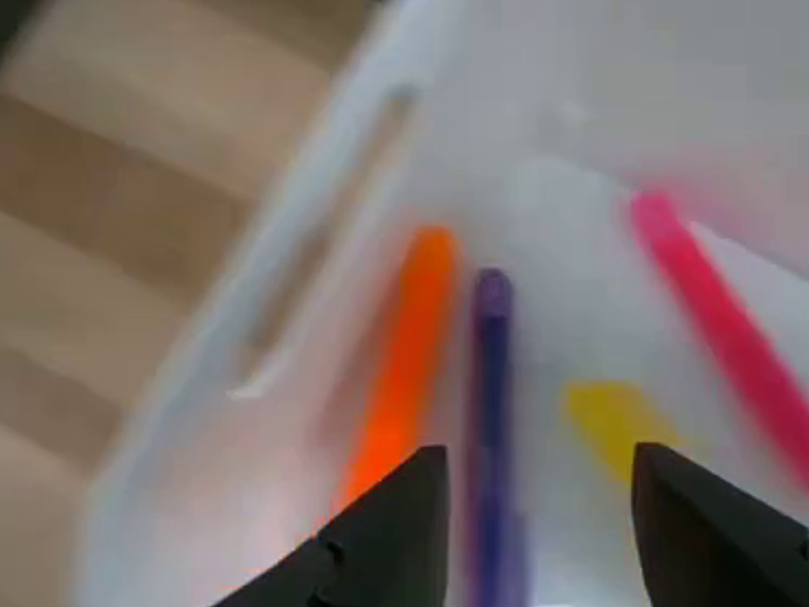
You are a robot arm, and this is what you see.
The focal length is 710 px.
Q: Would shifting the pink marker seen at (745, 356) a little to the right in the picture bring it closer to the orange marker seen at (400, 373) there?
A: no
Q: To pass between the purple marker seen at (495, 460) and the pink marker seen at (745, 356) without going around either, which side of the pink marker seen at (745, 356) should the fingers skim past, left or right?
A: left
Q: With y measured upward from the image's bottom edge, which of the purple marker seen at (495, 460) or the pink marker seen at (745, 356) comes first when sorting by y descending?
A: the pink marker
